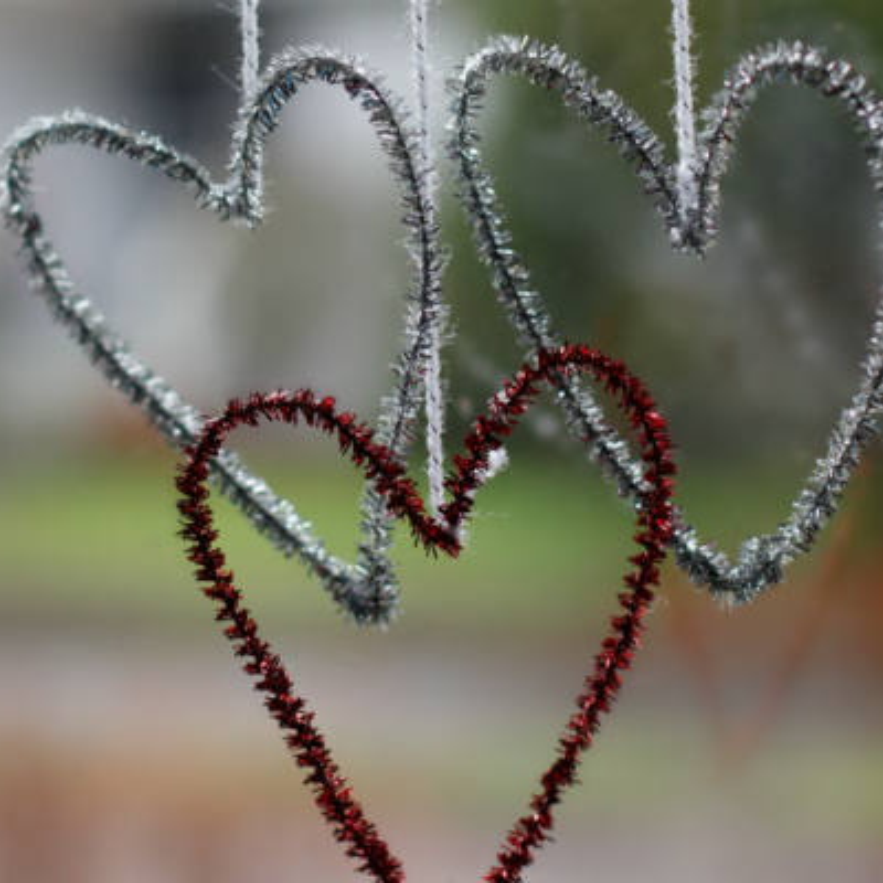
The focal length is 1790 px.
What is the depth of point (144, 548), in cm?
38.4
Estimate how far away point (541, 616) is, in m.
0.382
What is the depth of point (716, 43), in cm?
37.0
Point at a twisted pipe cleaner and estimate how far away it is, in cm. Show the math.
Position in the image: (248, 210)
Edge pixels: (129, 126), (394, 608)
Size in the image = √((394 - 129)² + (608 - 126)²) = 550 px
True size ≈ 9.1 cm
Depth = focal length × true size / size in the image = 1790 × 9.1 / 550 = 29.6 cm
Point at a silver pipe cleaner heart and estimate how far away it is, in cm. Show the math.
Position in the image: (694, 235)
Edge pixels: (530, 40), (831, 513)
Size in the image = √((831 - 530)² + (513 - 40)²) = 561 px
True size ≈ 9.7 cm
Depth = focal length × true size / size in the image = 1790 × 9.7 / 561 = 31.0 cm
